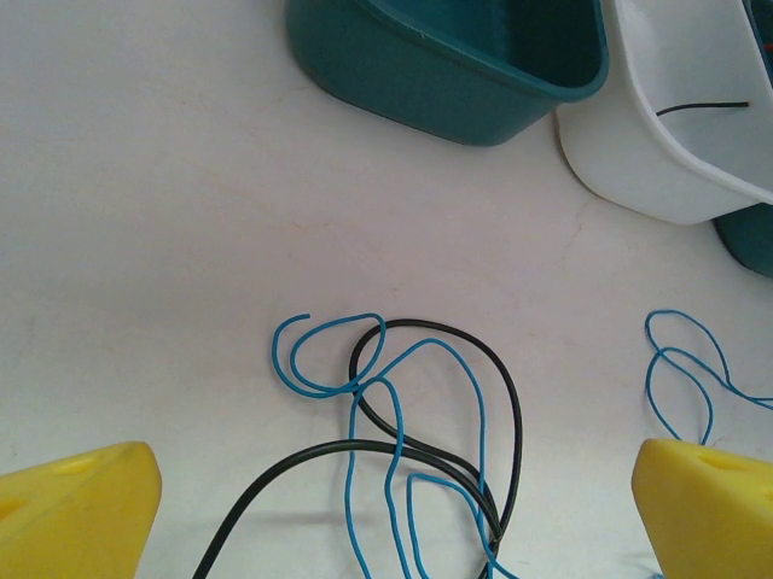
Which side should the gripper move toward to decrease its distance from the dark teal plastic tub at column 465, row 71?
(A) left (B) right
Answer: (B) right
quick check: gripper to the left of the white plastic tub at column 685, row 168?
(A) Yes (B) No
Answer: (A) Yes
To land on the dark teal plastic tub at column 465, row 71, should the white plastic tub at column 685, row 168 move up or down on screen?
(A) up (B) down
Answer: (A) up
